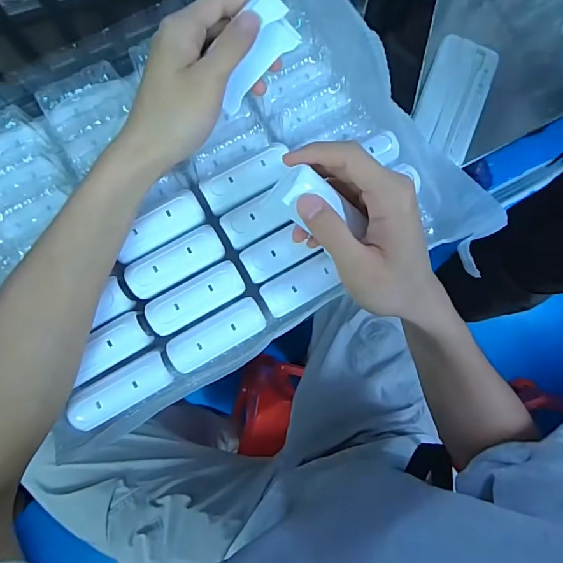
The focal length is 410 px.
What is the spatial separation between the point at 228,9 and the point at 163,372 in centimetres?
26.2

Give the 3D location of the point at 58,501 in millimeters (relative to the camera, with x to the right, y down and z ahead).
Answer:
(-306, 303, 570)

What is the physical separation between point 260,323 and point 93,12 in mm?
311

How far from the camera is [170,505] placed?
21.68 inches

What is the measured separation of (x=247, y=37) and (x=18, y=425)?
11.25 inches

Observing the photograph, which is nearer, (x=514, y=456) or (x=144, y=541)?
(x=514, y=456)

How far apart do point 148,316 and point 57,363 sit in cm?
6.8

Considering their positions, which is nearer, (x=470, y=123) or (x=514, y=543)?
(x=514, y=543)

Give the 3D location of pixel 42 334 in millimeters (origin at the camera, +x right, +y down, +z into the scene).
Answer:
(-145, 32, 251)

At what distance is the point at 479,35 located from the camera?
19.44 inches

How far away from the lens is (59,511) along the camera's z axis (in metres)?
0.569

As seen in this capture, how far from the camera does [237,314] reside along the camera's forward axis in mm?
313

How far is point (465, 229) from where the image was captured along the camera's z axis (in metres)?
0.347

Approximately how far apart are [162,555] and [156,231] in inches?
17.39

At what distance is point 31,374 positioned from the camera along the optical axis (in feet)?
0.829

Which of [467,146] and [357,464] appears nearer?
[467,146]

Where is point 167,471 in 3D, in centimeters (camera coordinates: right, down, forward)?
(-16.3, 27.3, 59.4)

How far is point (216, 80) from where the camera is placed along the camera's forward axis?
263mm

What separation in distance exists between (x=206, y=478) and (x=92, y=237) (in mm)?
441

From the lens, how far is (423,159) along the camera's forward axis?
14.60 inches

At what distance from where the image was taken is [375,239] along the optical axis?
264 mm

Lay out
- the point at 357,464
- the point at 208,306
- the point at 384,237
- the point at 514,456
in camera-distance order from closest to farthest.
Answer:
the point at 384,237 < the point at 208,306 < the point at 514,456 < the point at 357,464

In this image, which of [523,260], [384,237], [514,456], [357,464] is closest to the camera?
[384,237]
